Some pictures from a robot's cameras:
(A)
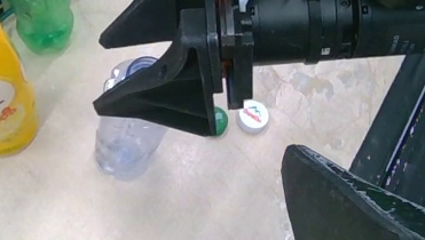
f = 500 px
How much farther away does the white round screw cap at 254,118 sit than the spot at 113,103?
approx. 21.3 cm
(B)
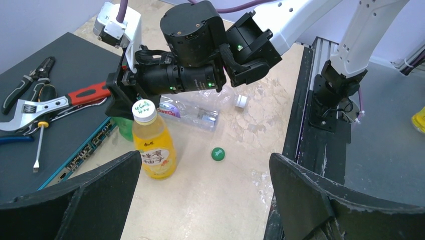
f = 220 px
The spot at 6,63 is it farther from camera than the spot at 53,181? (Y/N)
Y
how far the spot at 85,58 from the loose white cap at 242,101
approx. 42.0 cm
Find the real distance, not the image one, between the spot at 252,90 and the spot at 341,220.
approx. 56.6 cm
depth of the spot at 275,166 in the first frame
approx. 51.4 cm
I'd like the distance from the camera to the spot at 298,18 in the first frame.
approx. 25.9 cm
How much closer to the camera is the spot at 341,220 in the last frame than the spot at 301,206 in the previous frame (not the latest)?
6.9 cm
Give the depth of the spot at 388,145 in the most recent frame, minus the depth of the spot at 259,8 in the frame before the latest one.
29.6 cm
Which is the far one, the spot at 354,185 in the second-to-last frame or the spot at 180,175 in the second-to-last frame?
the spot at 180,175 in the second-to-last frame
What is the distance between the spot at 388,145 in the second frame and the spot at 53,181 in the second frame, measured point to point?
approx. 77.0 cm
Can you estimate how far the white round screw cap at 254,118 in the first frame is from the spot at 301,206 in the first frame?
approx. 38.7 cm
